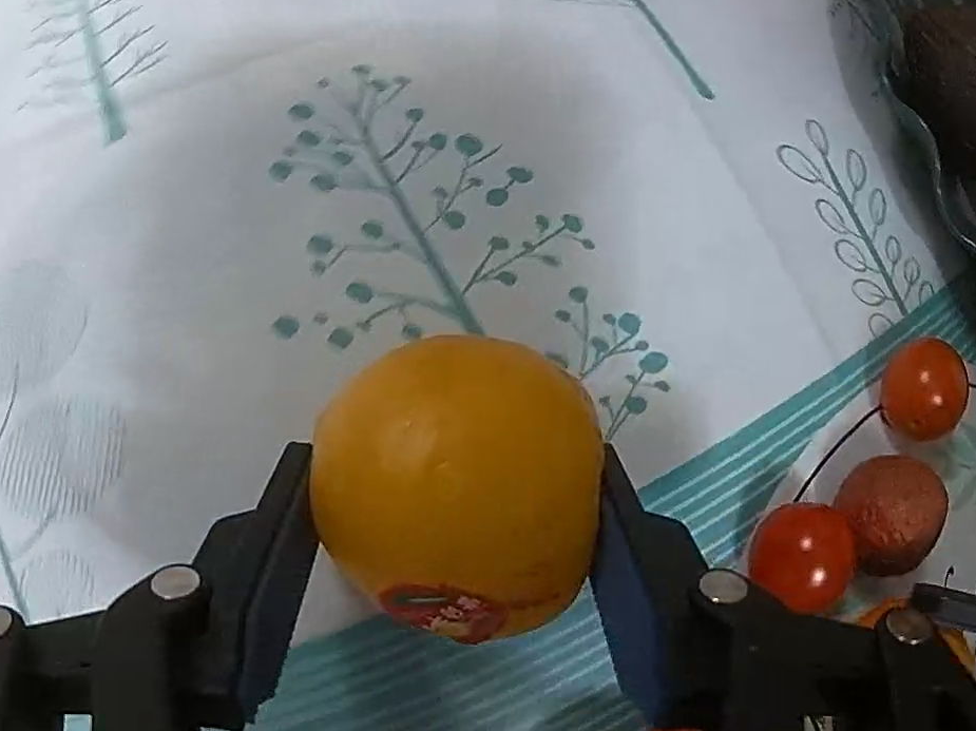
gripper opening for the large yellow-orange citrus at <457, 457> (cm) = 4.3
